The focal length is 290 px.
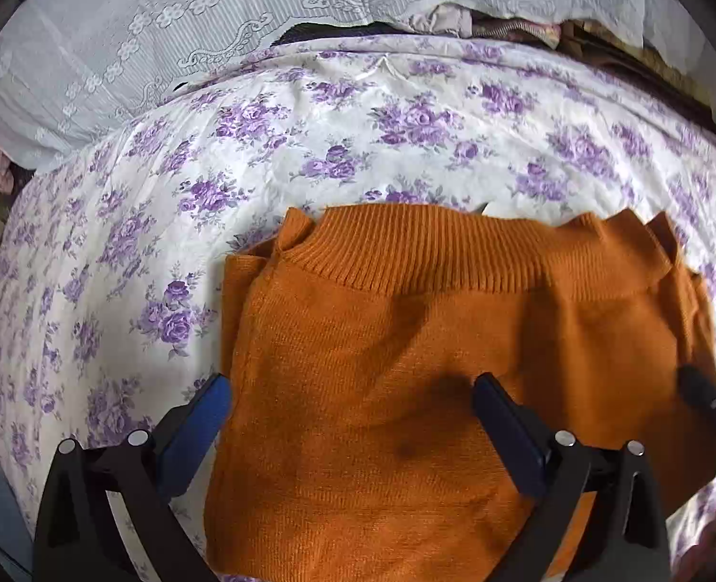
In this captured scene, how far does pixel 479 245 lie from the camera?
14.0 cm

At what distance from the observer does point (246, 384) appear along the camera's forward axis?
0.121m

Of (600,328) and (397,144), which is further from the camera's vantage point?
(397,144)

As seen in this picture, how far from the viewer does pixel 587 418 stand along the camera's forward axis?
0.303 feet

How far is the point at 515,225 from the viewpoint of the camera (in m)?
0.147

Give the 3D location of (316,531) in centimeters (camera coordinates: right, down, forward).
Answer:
(-1.6, 9.5, 8.7)

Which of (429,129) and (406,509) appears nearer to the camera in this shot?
(406,509)

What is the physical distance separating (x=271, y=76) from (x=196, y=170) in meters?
0.158

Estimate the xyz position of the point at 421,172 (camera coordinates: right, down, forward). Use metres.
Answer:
(0.046, -0.085, 0.196)

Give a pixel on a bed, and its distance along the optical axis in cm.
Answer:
(402, 123), 21.9 cm

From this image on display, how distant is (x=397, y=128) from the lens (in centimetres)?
21.8

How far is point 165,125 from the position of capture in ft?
0.840

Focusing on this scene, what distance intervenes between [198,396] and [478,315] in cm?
12.0

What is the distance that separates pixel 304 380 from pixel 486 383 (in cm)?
7.4

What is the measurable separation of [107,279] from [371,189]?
224mm

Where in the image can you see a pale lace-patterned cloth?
[115, 52]

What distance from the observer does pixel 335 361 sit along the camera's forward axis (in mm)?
126

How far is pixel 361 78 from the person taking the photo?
23.7cm

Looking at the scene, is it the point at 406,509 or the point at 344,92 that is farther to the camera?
the point at 344,92

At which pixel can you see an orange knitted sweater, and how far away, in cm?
(379, 363), 12.3 cm
